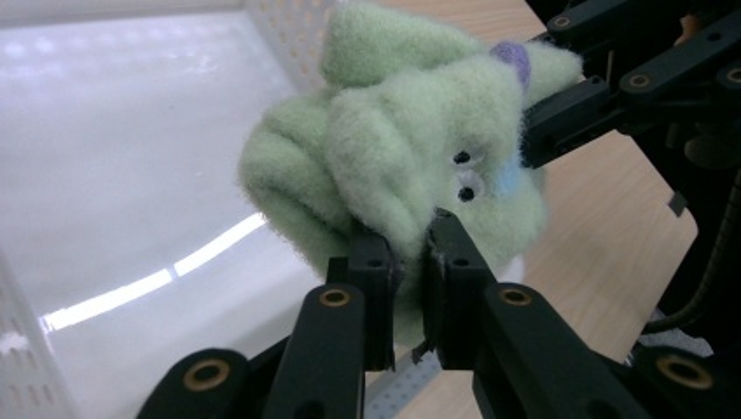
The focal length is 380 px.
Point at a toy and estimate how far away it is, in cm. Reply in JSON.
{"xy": [394, 166], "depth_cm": 8.2}
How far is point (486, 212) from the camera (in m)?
0.103
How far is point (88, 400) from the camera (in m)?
0.166
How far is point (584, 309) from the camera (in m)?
0.331
